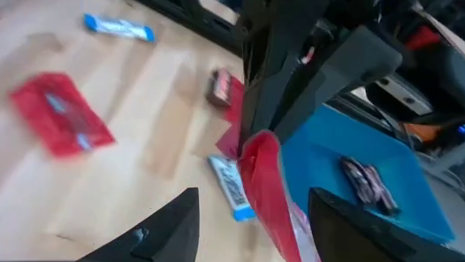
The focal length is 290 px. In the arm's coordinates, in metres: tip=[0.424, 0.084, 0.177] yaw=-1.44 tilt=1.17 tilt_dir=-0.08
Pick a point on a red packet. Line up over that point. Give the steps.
Red packet: at (72, 130)
Going straight down, the gripper lands: below the picture
Error right in the picture ≈ -0.113 m
Error up in the picture ≈ 0.152 m
Picture right, in the arm's axes = (cos(yaw), sin(yaw)) = (cos(-1.44), sin(-1.44)) = (0.130, -0.991)
Picture up, in the arm's axes = (-sin(yaw), cos(yaw)) = (0.991, 0.130)
Move = error right * picture right + error up * picture up = -0.113 * (0.130, -0.991) + 0.152 * (0.991, 0.130) = (0.136, 0.132) m
Goal = tip + move = (0.424, 0.084) + (0.136, 0.132) = (0.560, 0.216) m
Length of the move = sqrt(0.136^2 + 0.132^2) = 0.190 m
Lined up before the move (within 0.02 m)? 0.190 >= 0.02, so no
